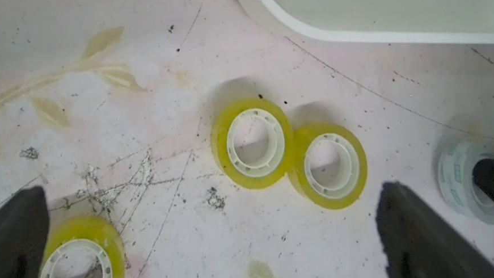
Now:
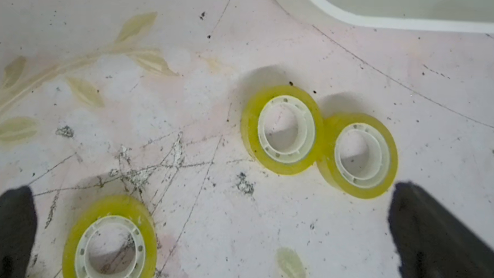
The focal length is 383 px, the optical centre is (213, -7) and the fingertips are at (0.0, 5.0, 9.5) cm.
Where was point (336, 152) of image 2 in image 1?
[306, 164]
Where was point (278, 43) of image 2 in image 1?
[248, 54]
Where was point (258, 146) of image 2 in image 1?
[228, 161]
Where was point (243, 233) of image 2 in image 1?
[214, 248]
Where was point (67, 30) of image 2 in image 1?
[31, 48]
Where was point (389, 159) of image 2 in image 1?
[359, 168]
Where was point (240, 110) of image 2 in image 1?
[210, 124]
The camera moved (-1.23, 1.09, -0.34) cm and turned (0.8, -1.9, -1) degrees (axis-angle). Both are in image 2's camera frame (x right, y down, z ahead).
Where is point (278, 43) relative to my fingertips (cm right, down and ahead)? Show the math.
Match in image 1: (248, 54)
Lens distortion: small
Corrected for the turn = (248, 54) rotated by (-0.8, 1.9, 1) degrees = (260, 60)
Disparity in x = 260 - 278 = -18 px
Pixels from centre = 260 - 213 = 47 px
Depth = (focal length * move right - pixels from centre * move ahead) / disparity = (383 * (-1.23) - 47 * (-0.34)) / (-18) = (-471.09 - (-15.98)) / (-18) = -455.11 / (-18) = 25.3 cm
Right of the camera: about 4.3 cm
Down from the camera: about 3.1 cm
From the fingertips = (right, down, depth) - fingertips = (4.3, 3.1, 25.3) - (0.0, 5.0, 9.5) = (4.3, -1.9, 15.8) cm
Between the fingers? no
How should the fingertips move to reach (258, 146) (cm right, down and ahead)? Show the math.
Match in image 1: (228, 161)
Lens distortion: small
Corrected for the turn = (228, 161) rotated by (-0.8, 1.9, 1) degrees = (238, 168)
Disparity in y = 168 - 146 = 22 px
Pixels from centre = 168 - (-7) = 175 px
Depth = (focal length * move down - pixels from centre * move ahead) / disparity = (383 * 1.09 - 175 * (-0.34)) / 22 = (417.47 - (-59.5)) / 22 = 476.97 / 22 = 21.7 cm
Right of the camera: about 2.6 cm
Down from the camera: about 8.1 cm
From the fingertips = (right, down, depth) - fingertips = (2.6, 8.1, 21.7) - (0.0, 5.0, 9.5) = (2.6, 3.1, 12.2) cm
Between the fingers? no
